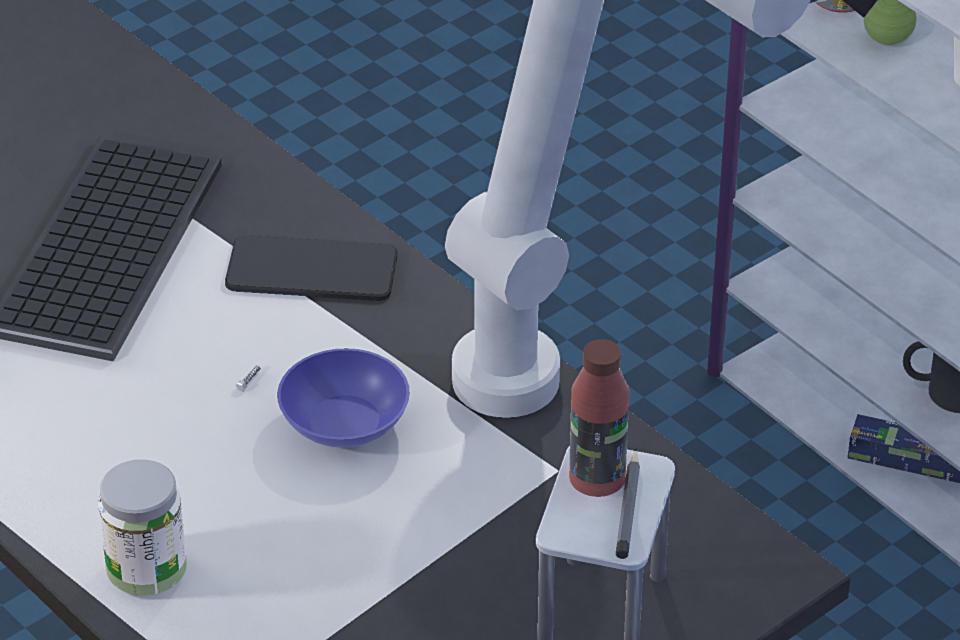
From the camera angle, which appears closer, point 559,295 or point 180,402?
point 180,402

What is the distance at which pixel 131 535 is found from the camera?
8.265ft

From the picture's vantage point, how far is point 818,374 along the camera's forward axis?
13.183 feet

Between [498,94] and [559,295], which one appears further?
[498,94]

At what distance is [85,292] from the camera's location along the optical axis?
2.84 m

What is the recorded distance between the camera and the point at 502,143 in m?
2.60

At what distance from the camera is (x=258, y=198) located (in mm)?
2974

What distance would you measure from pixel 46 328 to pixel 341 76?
176.3 centimetres

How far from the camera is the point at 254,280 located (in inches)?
112.96

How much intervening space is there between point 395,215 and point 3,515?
66.35 inches

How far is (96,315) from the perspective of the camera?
9.248 feet

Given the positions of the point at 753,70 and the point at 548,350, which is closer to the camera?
the point at 548,350

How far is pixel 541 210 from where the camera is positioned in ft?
8.59

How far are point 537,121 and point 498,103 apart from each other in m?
1.91

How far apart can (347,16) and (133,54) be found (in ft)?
4.92

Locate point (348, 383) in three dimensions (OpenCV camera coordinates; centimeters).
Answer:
(-12.1, 5.8, 275.8)

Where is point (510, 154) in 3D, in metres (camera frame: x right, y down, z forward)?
(0.026, -0.143, 2.591)
